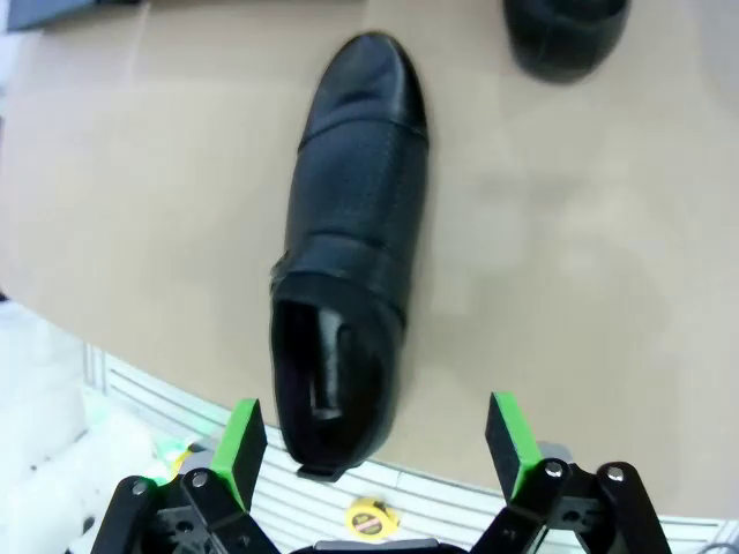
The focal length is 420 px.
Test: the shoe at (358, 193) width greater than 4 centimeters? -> yes
